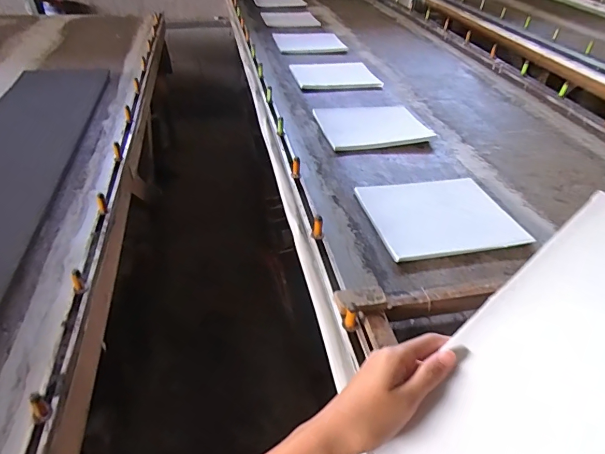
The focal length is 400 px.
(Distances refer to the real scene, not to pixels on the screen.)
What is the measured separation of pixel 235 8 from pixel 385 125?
1.326 metres

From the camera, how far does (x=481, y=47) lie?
1.610 metres

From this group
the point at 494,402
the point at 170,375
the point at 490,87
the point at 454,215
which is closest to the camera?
the point at 494,402

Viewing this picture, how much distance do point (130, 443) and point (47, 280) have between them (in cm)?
61.4

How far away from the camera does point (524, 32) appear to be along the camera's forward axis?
5.910ft

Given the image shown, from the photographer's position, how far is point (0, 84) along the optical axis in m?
1.397

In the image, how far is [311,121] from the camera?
111.5 cm

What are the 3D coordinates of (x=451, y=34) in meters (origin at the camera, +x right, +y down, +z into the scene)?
(0.652, -0.843, 1.755)

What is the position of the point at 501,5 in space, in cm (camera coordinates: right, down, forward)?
(100.4, -111.6, 202.5)

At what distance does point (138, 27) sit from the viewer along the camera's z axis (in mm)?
1971

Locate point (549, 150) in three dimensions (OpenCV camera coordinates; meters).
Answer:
(0.637, -0.199, 1.035)

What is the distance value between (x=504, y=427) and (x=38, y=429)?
51.7cm

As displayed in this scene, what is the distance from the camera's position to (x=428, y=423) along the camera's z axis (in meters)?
0.298

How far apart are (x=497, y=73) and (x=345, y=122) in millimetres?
695

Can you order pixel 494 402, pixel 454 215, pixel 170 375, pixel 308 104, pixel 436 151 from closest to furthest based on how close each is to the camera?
pixel 494 402, pixel 454 215, pixel 436 151, pixel 308 104, pixel 170 375

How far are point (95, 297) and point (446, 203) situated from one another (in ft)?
2.240

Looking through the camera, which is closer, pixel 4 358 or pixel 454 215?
pixel 4 358

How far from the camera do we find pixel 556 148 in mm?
1039

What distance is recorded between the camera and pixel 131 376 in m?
1.433

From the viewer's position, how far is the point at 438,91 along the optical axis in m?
1.323

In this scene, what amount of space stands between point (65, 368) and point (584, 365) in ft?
1.994

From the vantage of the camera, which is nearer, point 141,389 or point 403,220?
point 403,220

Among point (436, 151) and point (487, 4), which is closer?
point (436, 151)
